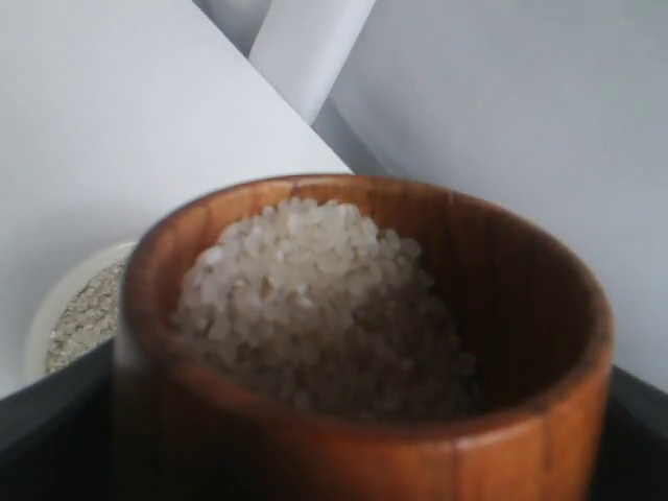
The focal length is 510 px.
<question>Figure out whether the surface at (497, 310) or the white bowl at pixel (74, 313) is nearer the camera.</question>
<answer>The surface at (497, 310) is closer.</answer>
<question>The surface at (132, 54) closer than the wooden cup at pixel (313, 459)?</question>
<answer>no</answer>
<question>Which of the surface at (235, 32) and the surface at (199, 137) is at the greater distance from the camera?</question>
<answer>The surface at (235, 32) is more distant.</answer>
<question>Checking: how far is the surface at (112, 37) from my camera right now?</question>
<answer>Approximately 42.5cm.</answer>
<question>Which is closer to the camera if you compare the surface at (434, 97) and the surface at (71, 331)?</question>
<answer>The surface at (71, 331) sits closer.</answer>
